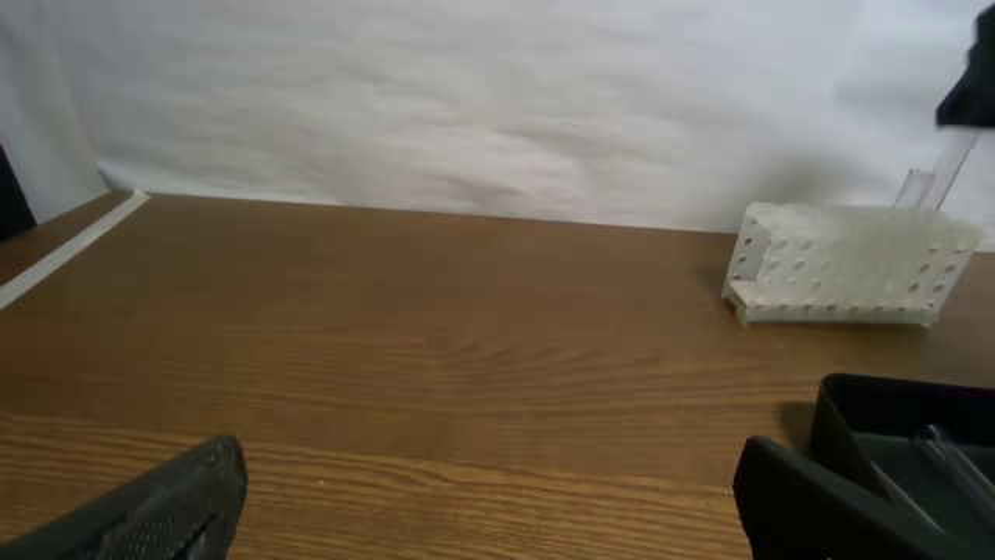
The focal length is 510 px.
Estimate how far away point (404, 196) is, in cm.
64.4
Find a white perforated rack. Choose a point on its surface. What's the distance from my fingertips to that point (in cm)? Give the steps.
Where the fingertips would meet: pixel (487, 468), depth ≈ 9.6 cm
White perforated rack: pixel (844, 263), depth ≈ 42.1 cm
Ahead = object depth - fingertip depth = 42.1 - 9.6 = 32.5 cm
Right of the fingertips ≈ 30.2 cm
Down from the fingertips ≈ -5.1 cm
Total distance = √(ahead² + right² + down²) = √(32.5² + 30.2² + (-5.1)²) = 44.7 cm
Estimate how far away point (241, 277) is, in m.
0.492
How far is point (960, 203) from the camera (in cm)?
57.2
